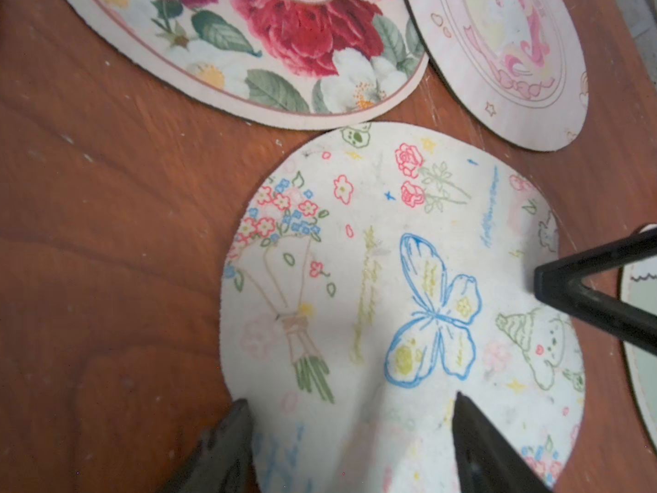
[request] wrist cam says up or down from the gripper's centerline for the pink coaster at pixel (x=491, y=15)?
[reply] up
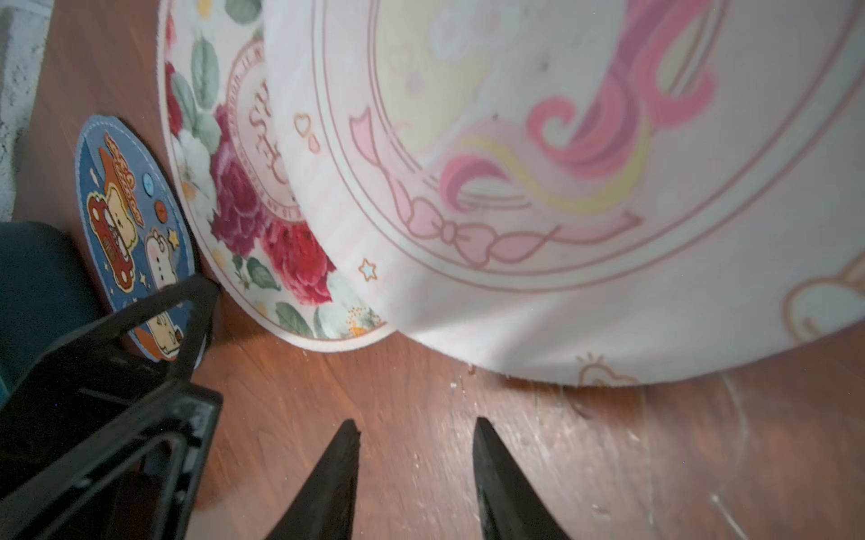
[request] wrist cam says up or down from the gripper's centerline for the coaster at pixel (x=136, y=233)?
[reply] up
